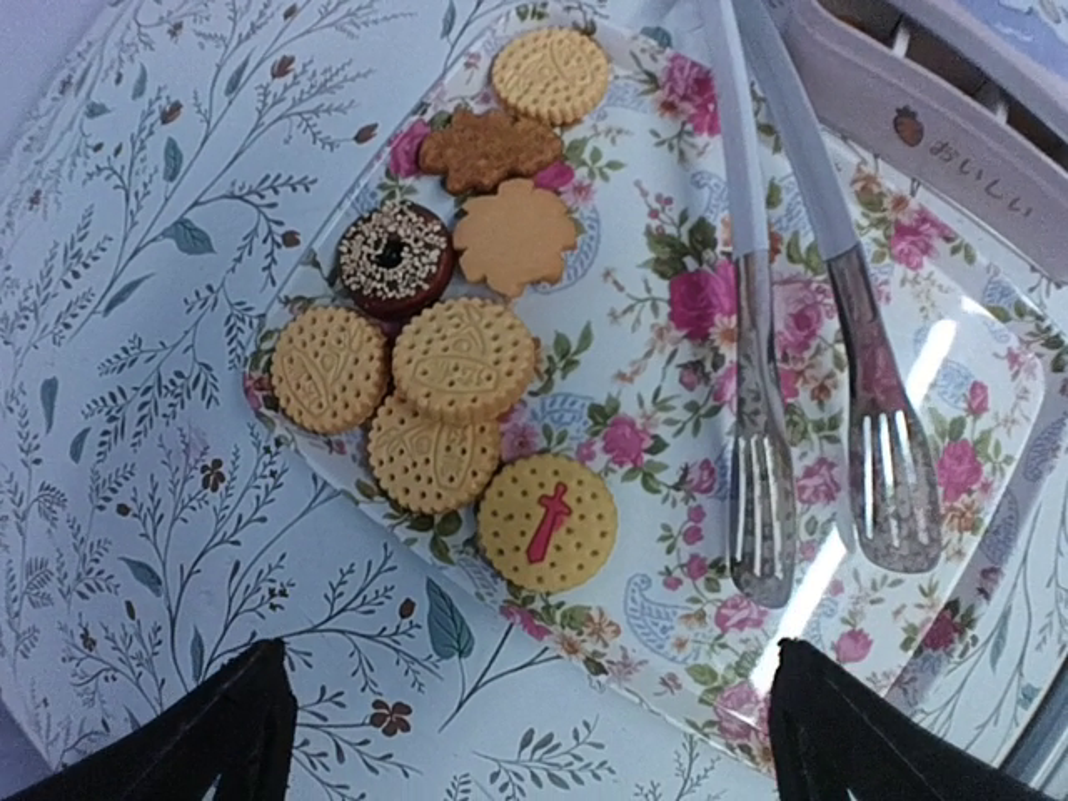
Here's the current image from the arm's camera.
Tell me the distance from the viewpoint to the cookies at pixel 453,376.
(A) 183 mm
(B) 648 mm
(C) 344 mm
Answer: A
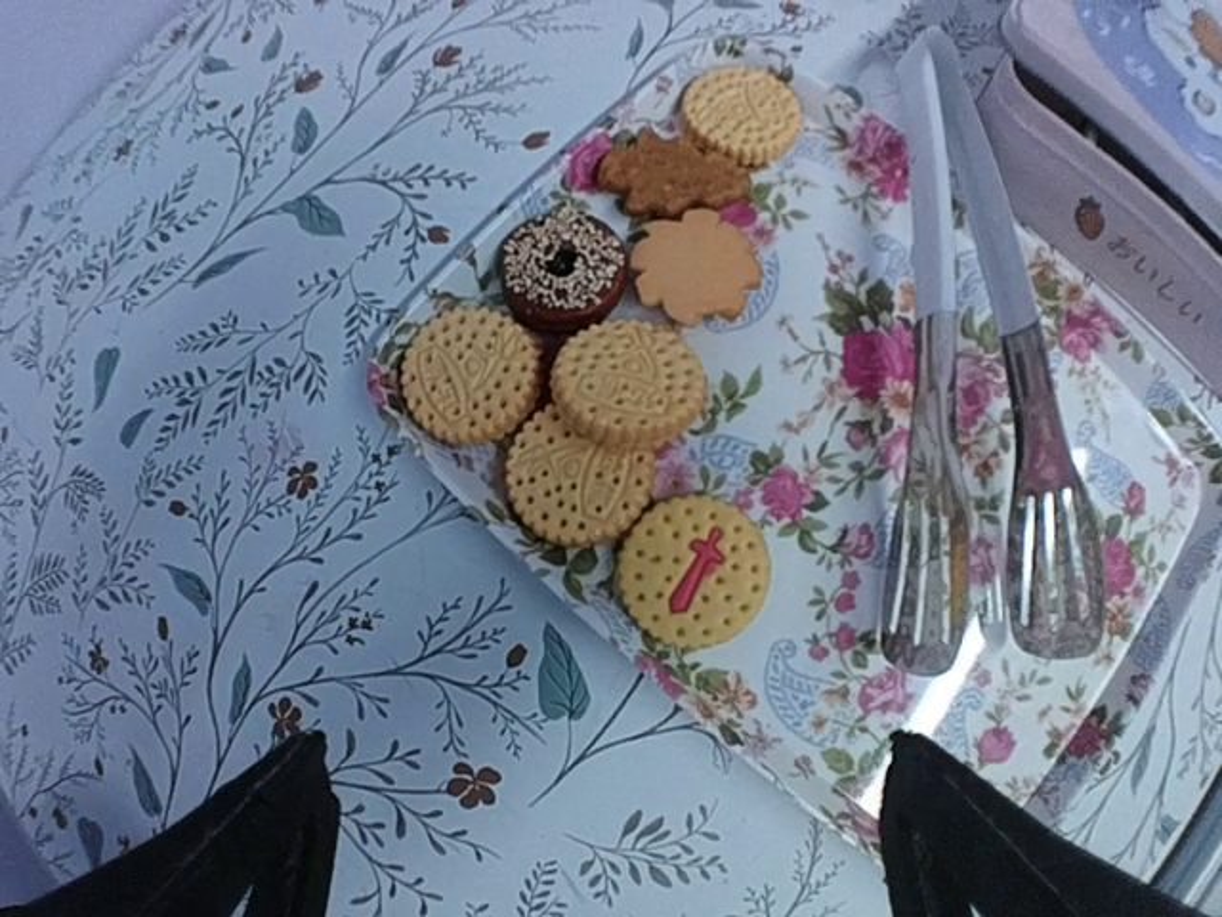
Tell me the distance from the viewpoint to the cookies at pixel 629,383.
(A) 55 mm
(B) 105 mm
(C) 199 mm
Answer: C
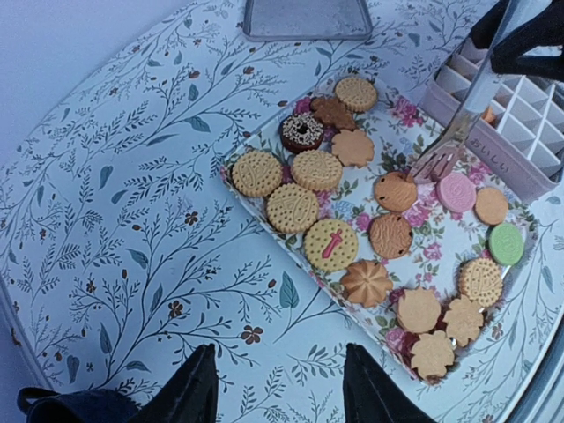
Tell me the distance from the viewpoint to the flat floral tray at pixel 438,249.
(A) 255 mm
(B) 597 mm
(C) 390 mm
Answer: A
